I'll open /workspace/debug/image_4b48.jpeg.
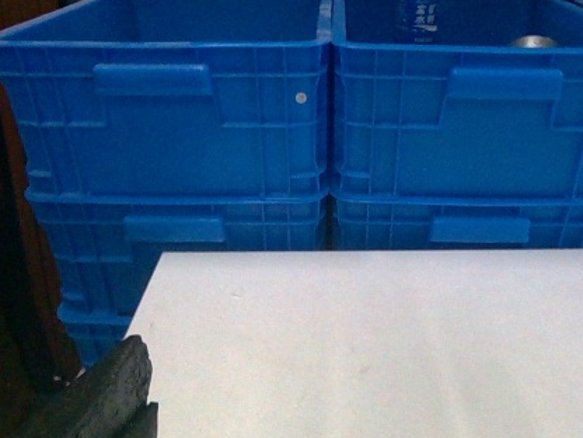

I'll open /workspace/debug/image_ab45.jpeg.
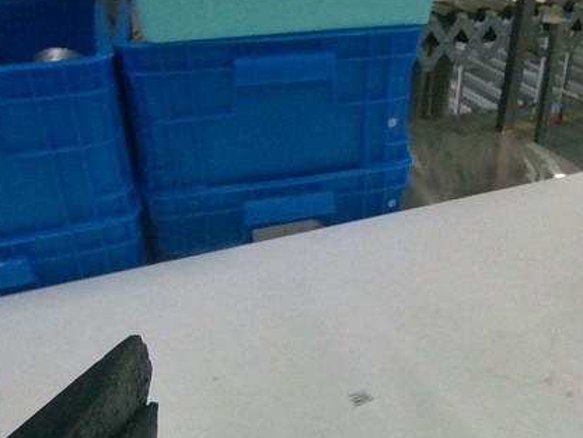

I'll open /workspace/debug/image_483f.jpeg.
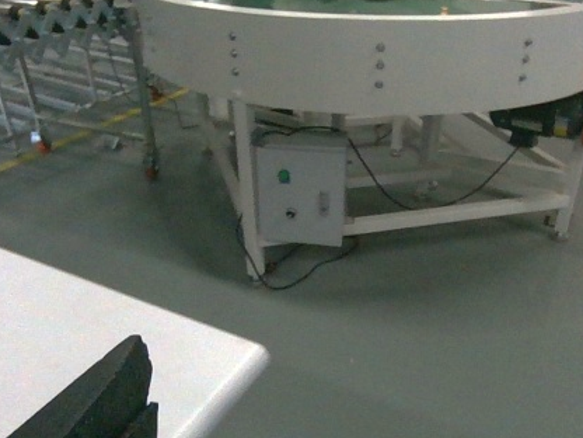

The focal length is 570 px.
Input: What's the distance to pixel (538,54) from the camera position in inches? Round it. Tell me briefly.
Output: Roughly 56 in.
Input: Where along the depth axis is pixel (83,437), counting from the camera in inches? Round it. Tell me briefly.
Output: It's about 3 in away.
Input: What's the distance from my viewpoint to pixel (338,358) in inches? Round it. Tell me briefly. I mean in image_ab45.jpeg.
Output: It's roughly 18 in from the lens.
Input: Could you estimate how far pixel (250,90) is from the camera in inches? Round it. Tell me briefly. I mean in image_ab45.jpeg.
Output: About 23 in.
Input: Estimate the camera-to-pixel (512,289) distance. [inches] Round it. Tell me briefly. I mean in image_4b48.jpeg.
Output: About 21 in.
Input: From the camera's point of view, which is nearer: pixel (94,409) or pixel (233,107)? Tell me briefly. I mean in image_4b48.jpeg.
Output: Pixel (94,409), it seems.
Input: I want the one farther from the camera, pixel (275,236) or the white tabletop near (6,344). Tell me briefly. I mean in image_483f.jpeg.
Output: Pixel (275,236), by depth.
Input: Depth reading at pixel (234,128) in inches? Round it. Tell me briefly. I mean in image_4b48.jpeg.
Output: Roughly 21 in.
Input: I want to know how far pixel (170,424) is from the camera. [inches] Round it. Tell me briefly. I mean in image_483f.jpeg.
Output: Estimated at 16 in.
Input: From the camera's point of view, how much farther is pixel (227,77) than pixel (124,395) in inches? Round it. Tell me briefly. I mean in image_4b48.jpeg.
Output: Depth difference is 17 in.
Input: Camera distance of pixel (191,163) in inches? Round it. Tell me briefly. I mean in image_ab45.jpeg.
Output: Maybe 24 in.
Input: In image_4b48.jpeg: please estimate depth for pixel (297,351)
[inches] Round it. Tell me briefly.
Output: Roughly 18 in.
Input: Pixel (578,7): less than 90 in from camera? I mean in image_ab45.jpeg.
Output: Yes
